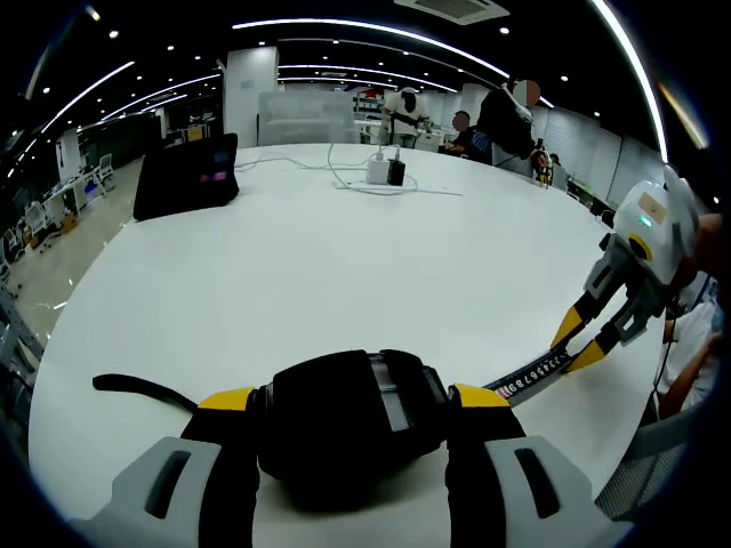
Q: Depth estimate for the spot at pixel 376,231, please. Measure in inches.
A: 13.1
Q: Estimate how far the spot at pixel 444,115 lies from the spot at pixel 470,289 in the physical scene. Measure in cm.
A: 684.1
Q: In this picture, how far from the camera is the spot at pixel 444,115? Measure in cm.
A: 510.6
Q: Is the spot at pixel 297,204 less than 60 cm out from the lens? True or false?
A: True.
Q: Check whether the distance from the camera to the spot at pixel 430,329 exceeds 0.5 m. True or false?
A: False.
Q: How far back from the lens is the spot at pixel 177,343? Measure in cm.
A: 15.9
